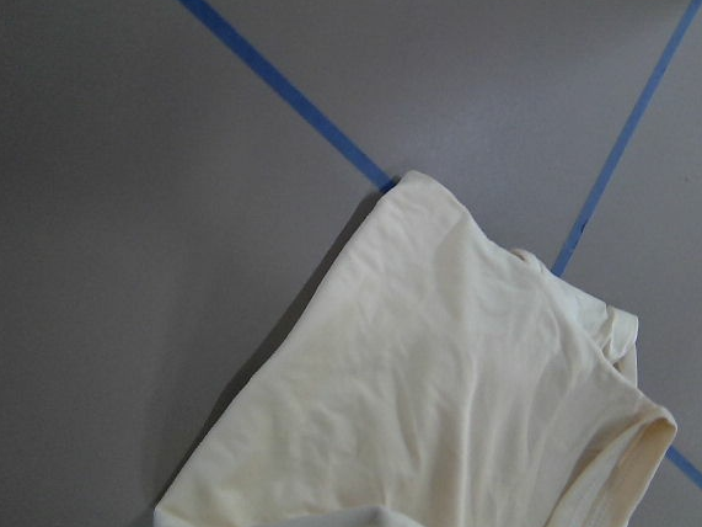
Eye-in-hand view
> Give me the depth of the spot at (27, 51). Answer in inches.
Around 10.0 in.
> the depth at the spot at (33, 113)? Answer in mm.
Around 253 mm.
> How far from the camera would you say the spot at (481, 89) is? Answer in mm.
Around 367 mm.
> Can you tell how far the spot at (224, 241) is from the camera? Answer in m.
Around 0.284 m.
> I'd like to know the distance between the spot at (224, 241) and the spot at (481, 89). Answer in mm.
Around 196 mm.
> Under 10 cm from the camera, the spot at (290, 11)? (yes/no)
No.
